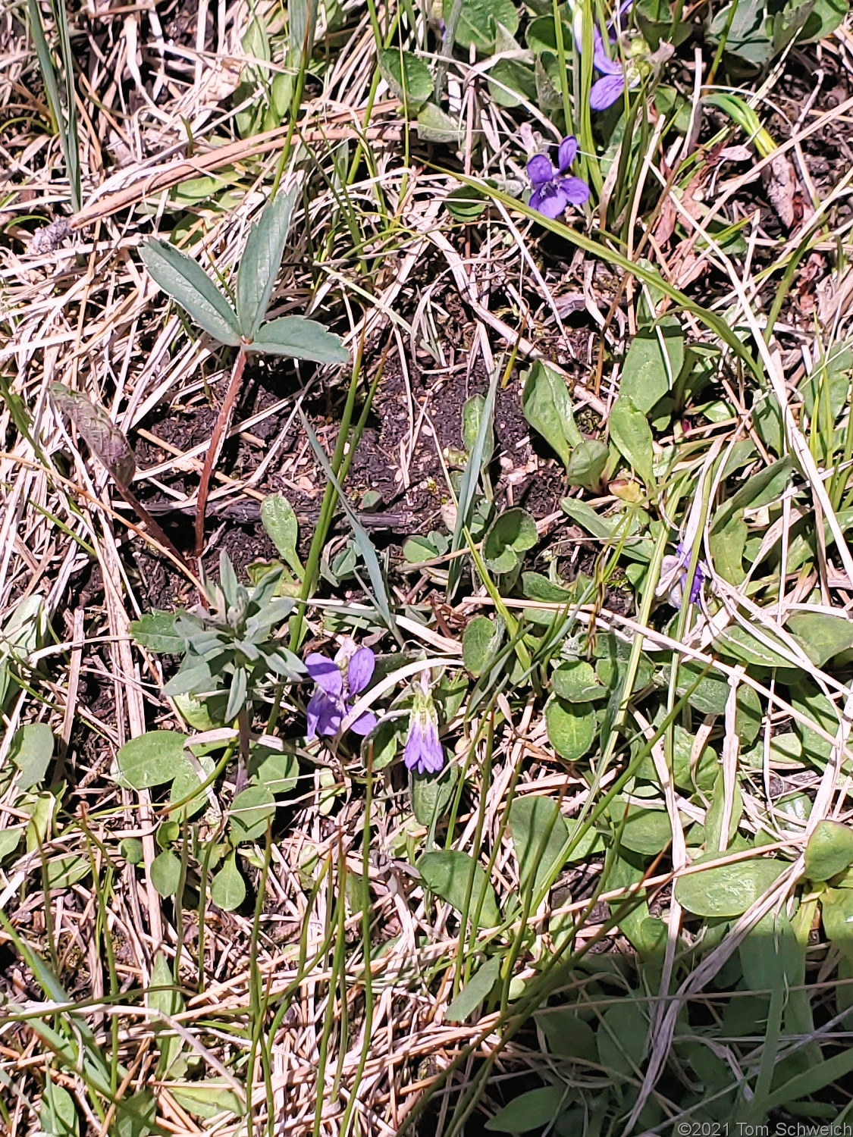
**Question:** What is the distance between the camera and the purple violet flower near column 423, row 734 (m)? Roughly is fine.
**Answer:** Roughly 0.25 m from the viewpoint.

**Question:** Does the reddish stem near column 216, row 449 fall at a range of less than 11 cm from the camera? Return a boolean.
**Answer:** false

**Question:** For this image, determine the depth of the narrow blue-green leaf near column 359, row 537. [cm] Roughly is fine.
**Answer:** Close to 25 cm.

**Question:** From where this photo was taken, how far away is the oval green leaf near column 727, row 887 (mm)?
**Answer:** 242 mm.

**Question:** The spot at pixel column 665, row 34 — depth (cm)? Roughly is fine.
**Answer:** Looks like 29 cm.

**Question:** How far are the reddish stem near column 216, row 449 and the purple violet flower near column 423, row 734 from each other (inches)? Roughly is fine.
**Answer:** It's about 3 in.

